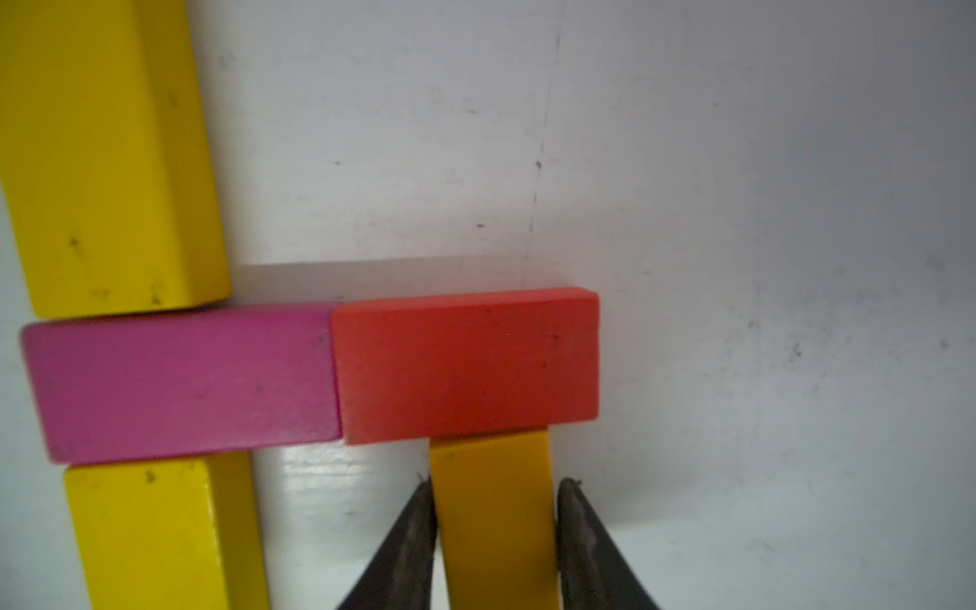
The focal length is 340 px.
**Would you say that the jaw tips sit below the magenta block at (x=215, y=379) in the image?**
yes

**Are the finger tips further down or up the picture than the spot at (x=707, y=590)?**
up

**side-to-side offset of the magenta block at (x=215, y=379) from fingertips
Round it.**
0.06 m to the left

